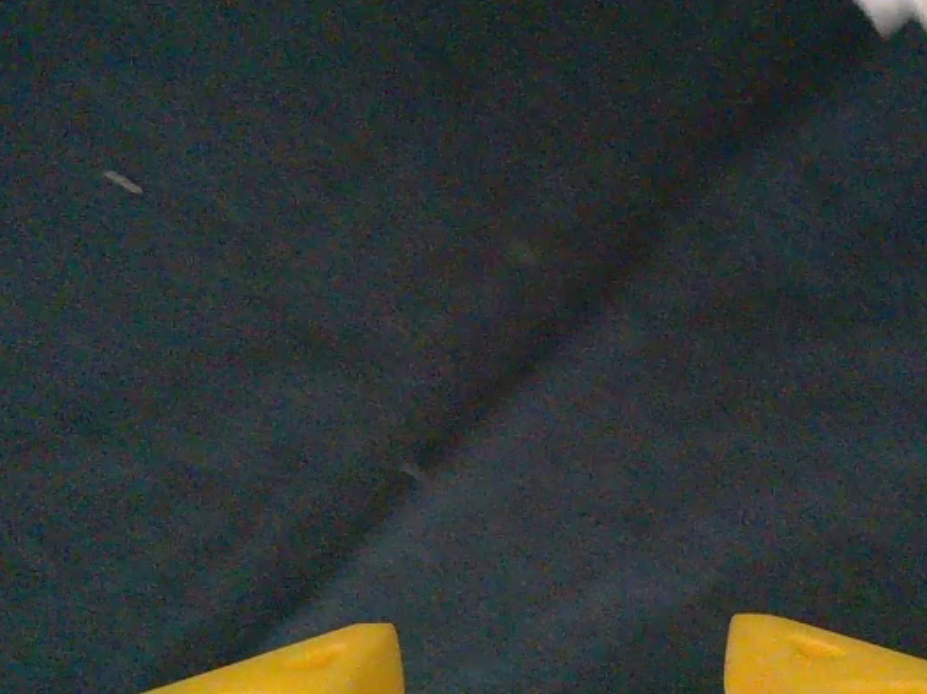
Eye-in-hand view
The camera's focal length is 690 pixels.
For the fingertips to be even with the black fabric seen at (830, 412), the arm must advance 0.055 m.
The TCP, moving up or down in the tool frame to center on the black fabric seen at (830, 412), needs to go 0.008 m up.
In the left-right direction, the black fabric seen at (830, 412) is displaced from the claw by 0.055 m to the right.
